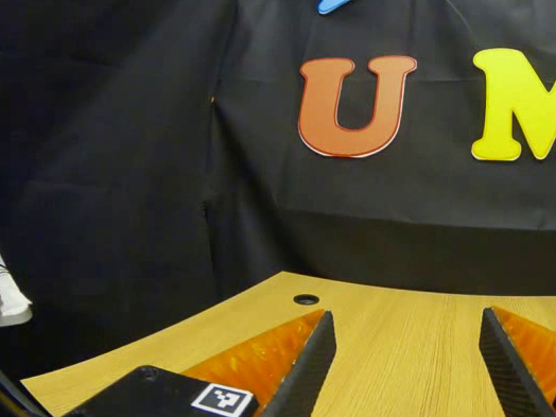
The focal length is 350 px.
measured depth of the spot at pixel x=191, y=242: 87cm
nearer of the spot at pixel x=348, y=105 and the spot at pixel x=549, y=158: The spot at pixel x=549, y=158
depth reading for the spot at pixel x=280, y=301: 62cm
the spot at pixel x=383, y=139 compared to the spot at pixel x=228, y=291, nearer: The spot at pixel x=383, y=139
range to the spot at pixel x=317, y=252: 79cm
